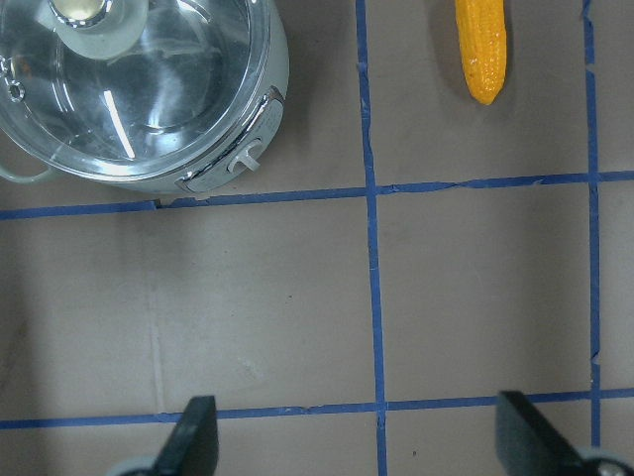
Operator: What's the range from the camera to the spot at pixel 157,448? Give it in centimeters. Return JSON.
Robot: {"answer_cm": 51.7}
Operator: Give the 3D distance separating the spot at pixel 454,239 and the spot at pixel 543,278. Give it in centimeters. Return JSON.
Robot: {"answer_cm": 10.6}
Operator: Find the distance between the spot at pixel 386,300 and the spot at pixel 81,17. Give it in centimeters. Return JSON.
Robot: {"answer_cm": 37.3}
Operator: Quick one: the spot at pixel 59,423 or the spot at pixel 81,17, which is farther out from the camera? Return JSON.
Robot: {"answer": "spot at pixel 59,423"}
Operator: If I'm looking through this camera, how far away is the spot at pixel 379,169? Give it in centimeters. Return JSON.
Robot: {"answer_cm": 49.2}
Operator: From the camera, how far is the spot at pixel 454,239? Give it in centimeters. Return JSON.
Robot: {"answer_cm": 49.6}
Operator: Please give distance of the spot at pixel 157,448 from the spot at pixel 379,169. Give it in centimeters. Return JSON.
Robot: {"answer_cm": 40.1}
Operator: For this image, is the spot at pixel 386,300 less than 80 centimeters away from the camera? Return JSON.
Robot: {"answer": true}
